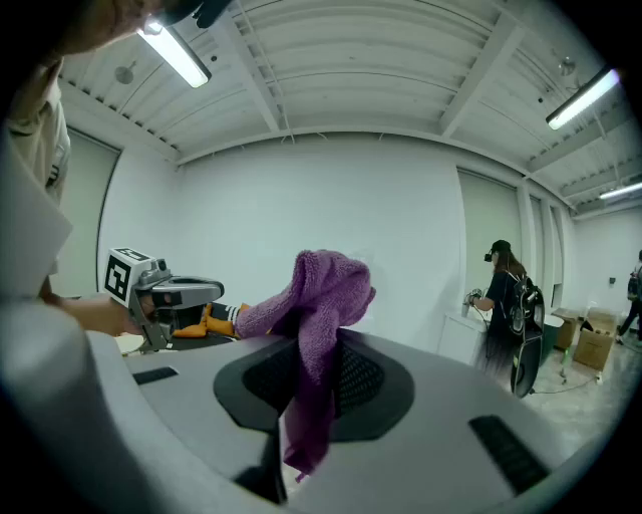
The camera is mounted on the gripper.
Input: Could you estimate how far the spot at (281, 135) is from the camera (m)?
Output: About 1.60 metres
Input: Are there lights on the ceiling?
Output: Yes, several long lights are on the ceiling.
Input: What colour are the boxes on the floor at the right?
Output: Brown
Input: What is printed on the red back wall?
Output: The back wall is white and looks plain.
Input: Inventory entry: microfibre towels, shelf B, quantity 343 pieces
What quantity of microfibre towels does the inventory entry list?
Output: The entry lists 343 pieces.
